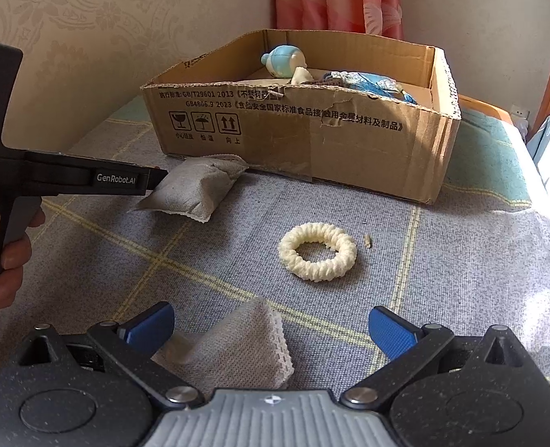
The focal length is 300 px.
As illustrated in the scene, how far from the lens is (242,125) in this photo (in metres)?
0.224

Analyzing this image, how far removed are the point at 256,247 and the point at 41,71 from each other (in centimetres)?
36.9

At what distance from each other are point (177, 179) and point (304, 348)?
14.7 cm

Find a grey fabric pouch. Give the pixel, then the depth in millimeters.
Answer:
(197, 188), 202 millimeters

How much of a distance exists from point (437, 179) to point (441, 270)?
0.202 ft

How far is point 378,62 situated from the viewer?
355 millimetres

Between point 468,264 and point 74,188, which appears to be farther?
point 468,264

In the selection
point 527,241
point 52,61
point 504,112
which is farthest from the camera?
point 504,112

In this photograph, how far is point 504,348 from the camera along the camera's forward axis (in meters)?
0.067

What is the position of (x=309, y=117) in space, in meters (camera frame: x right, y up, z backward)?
(0.023, 0.072, -0.196)

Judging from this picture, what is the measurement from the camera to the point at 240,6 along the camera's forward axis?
58.8 centimetres

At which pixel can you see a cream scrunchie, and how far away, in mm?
(317, 251), 195 mm

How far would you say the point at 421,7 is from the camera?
2.637ft

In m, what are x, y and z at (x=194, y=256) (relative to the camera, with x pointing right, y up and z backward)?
(-0.054, -0.022, -0.201)

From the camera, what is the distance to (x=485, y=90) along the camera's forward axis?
89.5 cm

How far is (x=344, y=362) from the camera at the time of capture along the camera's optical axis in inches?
5.68

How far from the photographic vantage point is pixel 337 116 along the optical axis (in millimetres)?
189

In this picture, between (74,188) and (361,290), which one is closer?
(74,188)

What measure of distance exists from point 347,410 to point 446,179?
240 millimetres
